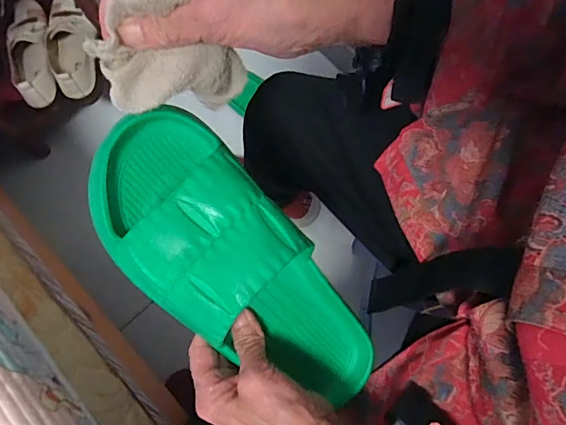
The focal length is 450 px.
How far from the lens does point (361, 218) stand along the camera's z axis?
426 mm

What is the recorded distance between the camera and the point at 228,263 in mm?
274

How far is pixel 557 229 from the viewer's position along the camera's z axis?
8.29 inches

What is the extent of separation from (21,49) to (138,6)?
0.747 m

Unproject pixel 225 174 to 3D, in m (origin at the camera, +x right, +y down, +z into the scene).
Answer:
(-0.036, -0.024, 0.287)

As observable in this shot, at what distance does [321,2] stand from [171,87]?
100 mm

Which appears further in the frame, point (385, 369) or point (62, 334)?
point (62, 334)

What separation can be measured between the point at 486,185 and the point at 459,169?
32mm

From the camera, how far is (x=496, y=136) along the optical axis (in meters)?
0.342

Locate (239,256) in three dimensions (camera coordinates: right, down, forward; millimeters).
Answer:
(-26, 27, 273)

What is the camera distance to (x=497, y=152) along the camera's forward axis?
1.088 feet

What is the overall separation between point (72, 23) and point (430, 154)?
740 mm

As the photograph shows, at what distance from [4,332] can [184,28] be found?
0.354 m

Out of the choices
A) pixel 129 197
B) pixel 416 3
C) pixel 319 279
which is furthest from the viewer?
pixel 319 279

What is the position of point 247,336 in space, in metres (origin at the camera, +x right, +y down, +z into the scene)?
(-0.025, 0.088, 0.320)

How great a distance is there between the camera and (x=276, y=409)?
28.4cm

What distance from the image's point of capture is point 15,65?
835mm

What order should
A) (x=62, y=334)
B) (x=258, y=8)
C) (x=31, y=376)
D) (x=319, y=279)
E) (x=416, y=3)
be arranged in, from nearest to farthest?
(x=258, y=8) → (x=416, y=3) → (x=319, y=279) → (x=31, y=376) → (x=62, y=334)

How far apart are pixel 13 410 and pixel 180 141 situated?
0.282 m

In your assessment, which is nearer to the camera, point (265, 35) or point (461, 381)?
point (265, 35)

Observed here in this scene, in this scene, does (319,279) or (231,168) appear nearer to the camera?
(231,168)

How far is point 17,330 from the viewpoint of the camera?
1.481ft

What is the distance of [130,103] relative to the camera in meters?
0.273
